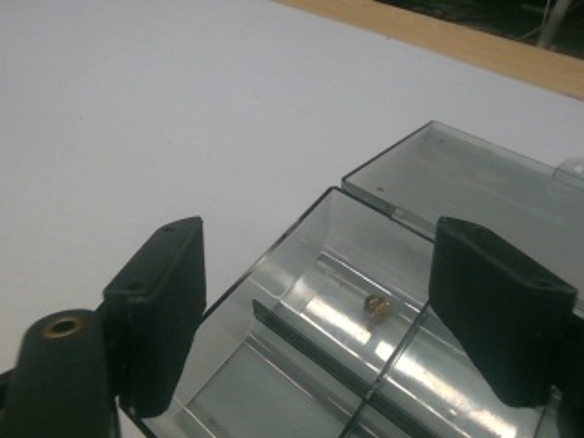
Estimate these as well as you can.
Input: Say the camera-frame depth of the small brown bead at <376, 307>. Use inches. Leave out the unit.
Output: 7.2
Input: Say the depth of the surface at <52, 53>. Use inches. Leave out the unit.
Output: 14.1
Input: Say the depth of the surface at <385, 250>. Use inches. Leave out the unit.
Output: 7.5
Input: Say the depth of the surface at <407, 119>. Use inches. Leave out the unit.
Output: 11.0
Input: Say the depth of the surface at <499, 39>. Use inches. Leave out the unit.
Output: 14.5
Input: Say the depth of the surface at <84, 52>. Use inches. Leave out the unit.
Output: 14.1
